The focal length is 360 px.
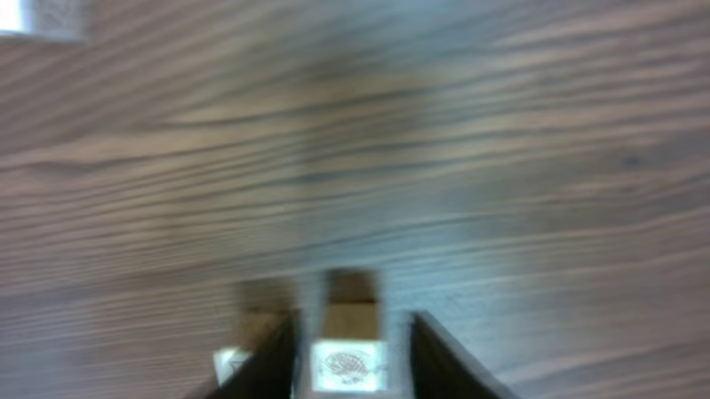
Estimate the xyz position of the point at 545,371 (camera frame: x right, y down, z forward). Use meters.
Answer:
(0.105, 0.095, 0.194)

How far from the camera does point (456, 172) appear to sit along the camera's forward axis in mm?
161

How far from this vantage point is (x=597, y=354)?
0.188 metres

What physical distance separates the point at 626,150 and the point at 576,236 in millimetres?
43

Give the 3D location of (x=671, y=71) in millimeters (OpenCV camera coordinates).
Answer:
(127, -50, 142)

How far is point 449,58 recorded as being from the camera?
0.477ft

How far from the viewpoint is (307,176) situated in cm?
16.6

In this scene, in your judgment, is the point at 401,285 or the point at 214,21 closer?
the point at 214,21

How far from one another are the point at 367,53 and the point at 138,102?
10.4cm

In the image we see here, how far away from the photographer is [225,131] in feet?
0.528

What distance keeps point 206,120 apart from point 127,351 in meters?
0.149

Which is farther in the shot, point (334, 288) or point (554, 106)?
point (334, 288)

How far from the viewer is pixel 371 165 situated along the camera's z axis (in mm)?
162

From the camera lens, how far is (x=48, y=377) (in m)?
0.217

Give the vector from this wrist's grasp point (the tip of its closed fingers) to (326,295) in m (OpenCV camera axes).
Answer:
(-0.013, 0.016, 0.091)

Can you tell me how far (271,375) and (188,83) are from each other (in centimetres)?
13.1

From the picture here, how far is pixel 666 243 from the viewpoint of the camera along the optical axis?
165 mm

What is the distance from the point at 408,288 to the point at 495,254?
4.5 cm

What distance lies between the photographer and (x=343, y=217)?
0.562ft

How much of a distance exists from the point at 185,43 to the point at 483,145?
0.134 m

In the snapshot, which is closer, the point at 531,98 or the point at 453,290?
the point at 531,98

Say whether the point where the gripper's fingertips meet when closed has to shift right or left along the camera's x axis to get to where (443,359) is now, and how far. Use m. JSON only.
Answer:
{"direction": "right", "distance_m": 0.017}

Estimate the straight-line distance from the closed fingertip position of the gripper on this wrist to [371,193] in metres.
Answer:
0.081

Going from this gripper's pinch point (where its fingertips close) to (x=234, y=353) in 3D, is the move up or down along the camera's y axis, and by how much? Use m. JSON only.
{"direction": "down", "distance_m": 0.039}

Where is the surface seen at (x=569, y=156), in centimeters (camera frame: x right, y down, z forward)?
(9.5, -1.8, 15.5)
